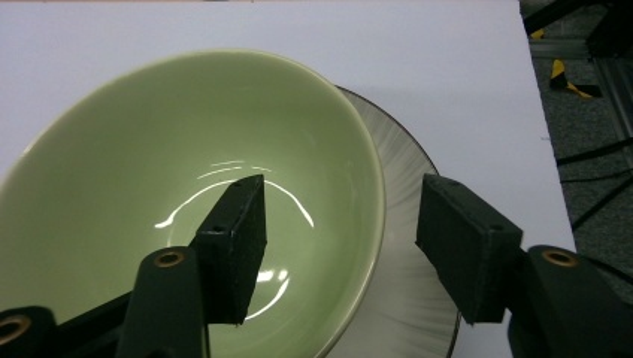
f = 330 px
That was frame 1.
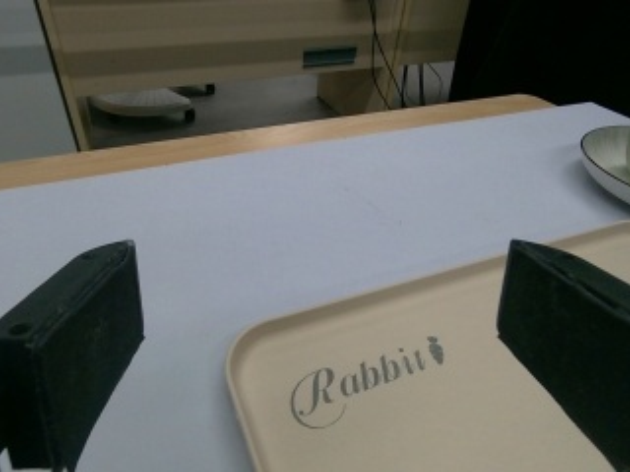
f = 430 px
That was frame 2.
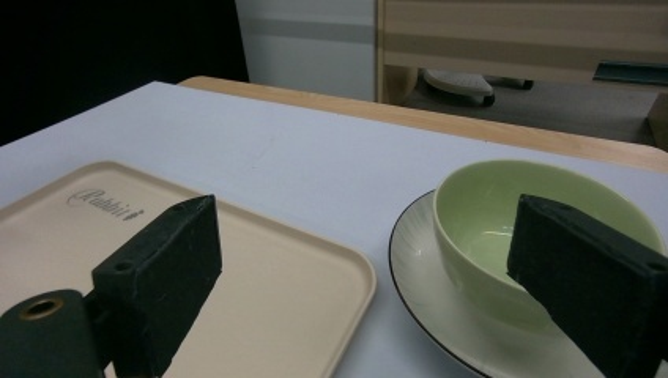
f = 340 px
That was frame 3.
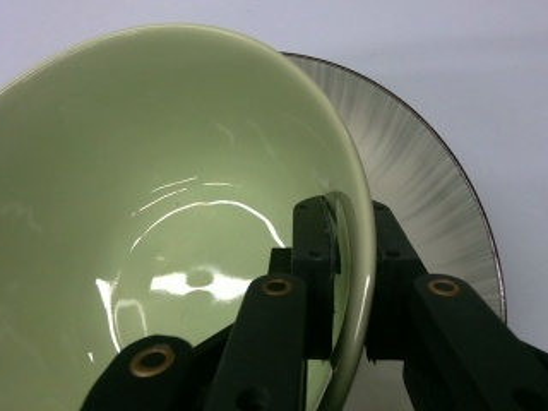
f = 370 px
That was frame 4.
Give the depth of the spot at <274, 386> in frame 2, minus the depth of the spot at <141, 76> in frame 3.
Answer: -911 mm
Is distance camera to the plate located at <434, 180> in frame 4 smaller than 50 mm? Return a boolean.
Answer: False
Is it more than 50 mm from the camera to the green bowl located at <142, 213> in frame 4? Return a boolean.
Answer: True
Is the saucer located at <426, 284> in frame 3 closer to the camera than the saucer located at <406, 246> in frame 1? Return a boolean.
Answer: False
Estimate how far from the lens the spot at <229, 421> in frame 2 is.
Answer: 213 mm
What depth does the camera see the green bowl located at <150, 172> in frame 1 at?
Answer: 141 mm
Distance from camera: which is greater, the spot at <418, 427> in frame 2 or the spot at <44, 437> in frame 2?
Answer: The spot at <418, 427> in frame 2
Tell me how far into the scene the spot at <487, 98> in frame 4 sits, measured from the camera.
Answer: 141 mm
